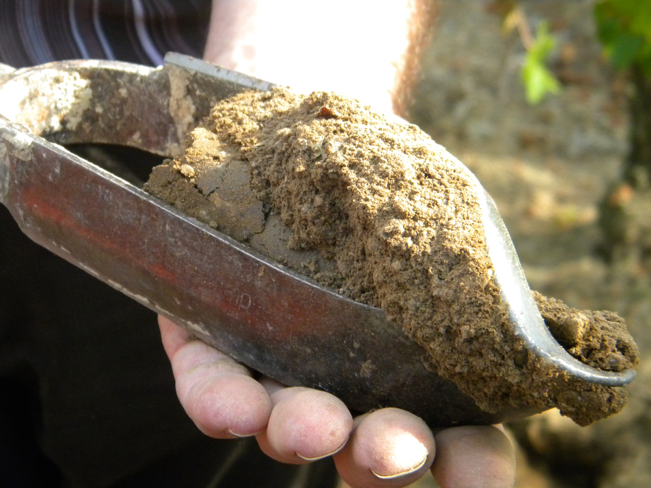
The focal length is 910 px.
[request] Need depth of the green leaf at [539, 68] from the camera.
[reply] 55.7 centimeters.
